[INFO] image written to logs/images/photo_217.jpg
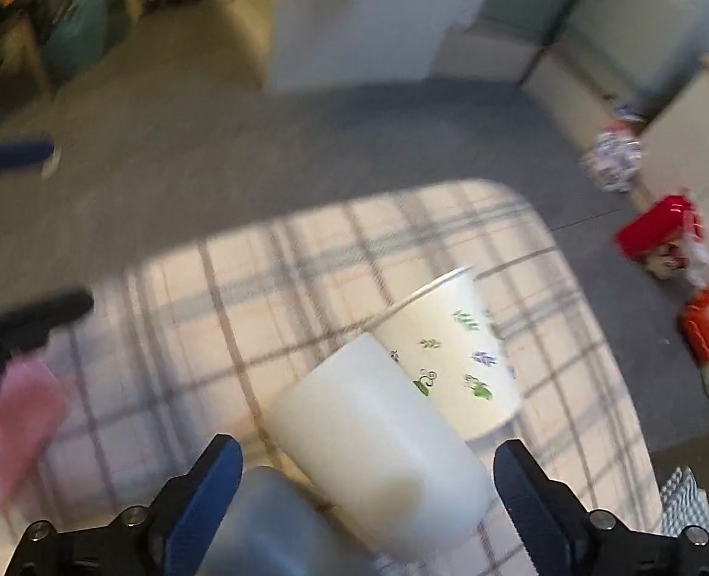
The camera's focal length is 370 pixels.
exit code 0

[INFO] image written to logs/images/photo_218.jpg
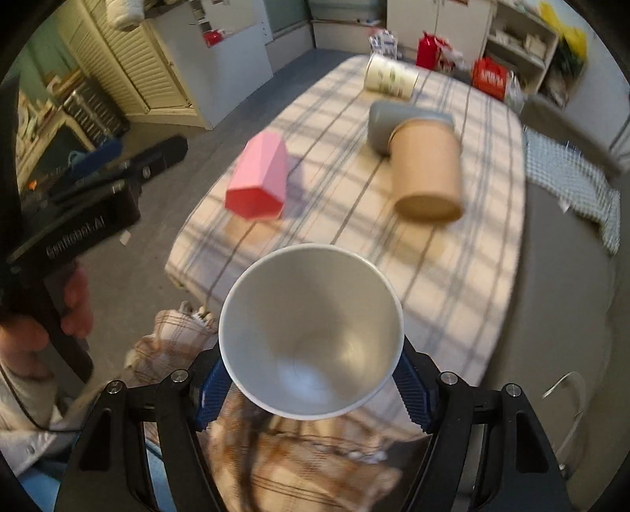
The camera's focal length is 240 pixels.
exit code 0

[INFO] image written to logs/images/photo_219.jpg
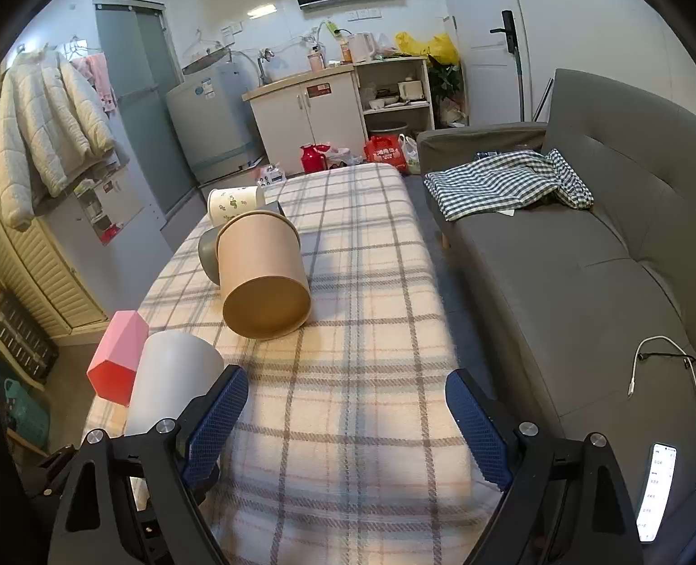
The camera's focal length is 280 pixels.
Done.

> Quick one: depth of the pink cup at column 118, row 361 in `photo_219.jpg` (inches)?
Approx. 7.2 inches.
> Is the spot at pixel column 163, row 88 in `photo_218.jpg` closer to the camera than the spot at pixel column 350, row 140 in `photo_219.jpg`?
Yes.
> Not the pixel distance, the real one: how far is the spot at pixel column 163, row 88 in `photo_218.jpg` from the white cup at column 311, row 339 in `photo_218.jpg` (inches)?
Approx. 65.7 inches.
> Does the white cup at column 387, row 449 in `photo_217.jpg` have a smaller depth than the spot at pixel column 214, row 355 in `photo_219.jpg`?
Yes.
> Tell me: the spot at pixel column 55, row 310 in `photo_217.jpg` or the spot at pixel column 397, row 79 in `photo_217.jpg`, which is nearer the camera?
The spot at pixel column 55, row 310 in `photo_217.jpg`.
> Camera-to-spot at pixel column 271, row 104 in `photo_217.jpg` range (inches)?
Approx. 41.8 inches.
